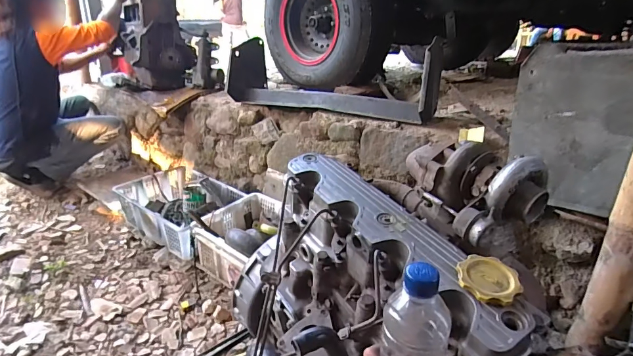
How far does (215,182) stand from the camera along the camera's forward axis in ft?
5.409

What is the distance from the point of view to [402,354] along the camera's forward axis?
377 mm

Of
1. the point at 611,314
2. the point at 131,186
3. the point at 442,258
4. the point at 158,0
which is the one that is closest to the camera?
the point at 442,258

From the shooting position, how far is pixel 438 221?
2.245ft

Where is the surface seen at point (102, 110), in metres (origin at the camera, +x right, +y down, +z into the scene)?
(-1.198, -0.377, 2.158)

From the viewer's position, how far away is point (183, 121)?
1.919 metres

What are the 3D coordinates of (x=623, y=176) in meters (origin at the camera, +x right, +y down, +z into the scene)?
(0.681, -0.004, 0.855)

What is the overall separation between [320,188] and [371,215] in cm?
11.3

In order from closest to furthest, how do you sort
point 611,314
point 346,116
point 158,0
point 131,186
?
point 611,314
point 346,116
point 131,186
point 158,0

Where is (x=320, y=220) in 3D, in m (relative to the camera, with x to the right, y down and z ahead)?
(0.006, 0.074, 0.673)

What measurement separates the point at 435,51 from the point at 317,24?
0.911 meters

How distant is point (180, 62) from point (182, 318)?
1.327 meters

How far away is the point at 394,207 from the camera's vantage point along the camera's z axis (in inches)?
24.80

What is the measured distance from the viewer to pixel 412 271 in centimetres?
36.8

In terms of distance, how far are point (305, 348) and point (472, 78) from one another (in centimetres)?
220.5

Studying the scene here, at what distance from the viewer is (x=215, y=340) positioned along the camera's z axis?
1202 millimetres

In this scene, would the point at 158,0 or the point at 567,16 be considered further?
the point at 158,0

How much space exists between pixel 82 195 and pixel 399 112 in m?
1.588

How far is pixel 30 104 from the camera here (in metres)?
1.751

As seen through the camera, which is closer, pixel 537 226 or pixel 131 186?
pixel 537 226

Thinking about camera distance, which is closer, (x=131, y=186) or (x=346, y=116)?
(x=346, y=116)

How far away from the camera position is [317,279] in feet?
2.150

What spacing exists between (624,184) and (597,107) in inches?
7.77
